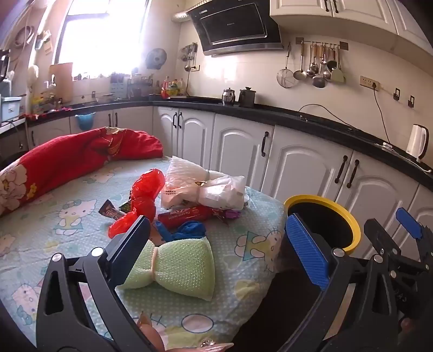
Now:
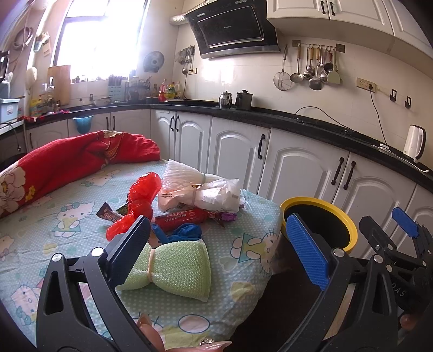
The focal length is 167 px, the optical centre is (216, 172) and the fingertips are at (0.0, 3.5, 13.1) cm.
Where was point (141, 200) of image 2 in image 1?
[144, 197]
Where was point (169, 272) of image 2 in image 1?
[172, 271]
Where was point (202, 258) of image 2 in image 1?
[206, 256]
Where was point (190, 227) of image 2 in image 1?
[193, 225]
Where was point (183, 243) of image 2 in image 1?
[186, 241]
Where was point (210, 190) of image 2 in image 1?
[214, 187]
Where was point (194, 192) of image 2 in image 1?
[198, 189]
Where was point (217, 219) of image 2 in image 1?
[221, 217]
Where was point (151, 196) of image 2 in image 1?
[154, 194]
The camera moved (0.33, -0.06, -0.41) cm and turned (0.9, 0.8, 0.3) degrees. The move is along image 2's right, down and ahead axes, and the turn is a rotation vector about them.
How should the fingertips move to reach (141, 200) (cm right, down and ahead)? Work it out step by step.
Match in image 1: (144, 197)
Lens distortion: small
With the camera's turn undone = (144, 197) rotated by (-0.9, -0.8, -0.3) degrees = (141, 200)
Disparity in x = 141 - 141 = 0 px, too small to triangulate
Depth by eye ≈ 25.7 cm
Right of the camera ≈ -12.5 cm
Down from the camera ≈ 4.7 cm
Offset = (right, down, depth) - fingertips = (-12.5, 4.7, 25.7) - (0.0, 3.5, 13.1) = (-12.5, 1.2, 12.6) cm
Between the fingers? no
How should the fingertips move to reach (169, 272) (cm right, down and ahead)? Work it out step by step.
Match in image 1: (172, 271)
Lens distortion: too large to triangulate
Depth by eye ≈ 16.5 cm
Right of the camera ≈ -5.5 cm
Down from the camera ≈ 11.8 cm
Offset = (right, down, depth) - fingertips = (-5.5, 11.8, 16.5) - (0.0, 3.5, 13.1) = (-5.5, 8.3, 3.4) cm
Between the fingers? no
